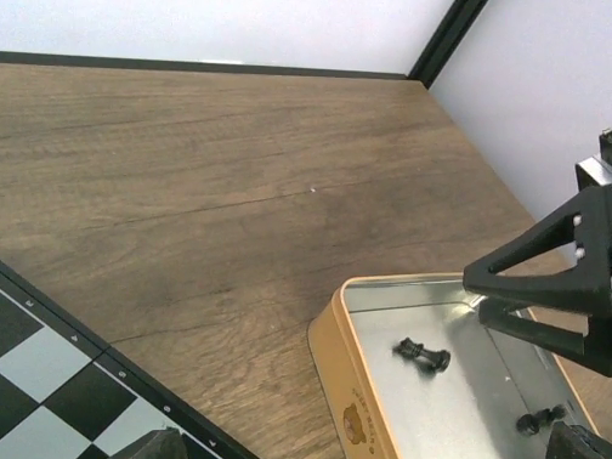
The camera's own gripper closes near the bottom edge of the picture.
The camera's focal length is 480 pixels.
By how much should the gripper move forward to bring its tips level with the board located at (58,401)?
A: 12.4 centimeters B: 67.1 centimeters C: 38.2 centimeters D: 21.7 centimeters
A: 12.4 centimeters
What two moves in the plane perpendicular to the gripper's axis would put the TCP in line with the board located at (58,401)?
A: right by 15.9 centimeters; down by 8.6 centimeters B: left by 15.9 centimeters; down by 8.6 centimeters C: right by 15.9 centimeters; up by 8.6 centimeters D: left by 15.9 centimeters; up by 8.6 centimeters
B: left by 15.9 centimeters; down by 8.6 centimeters
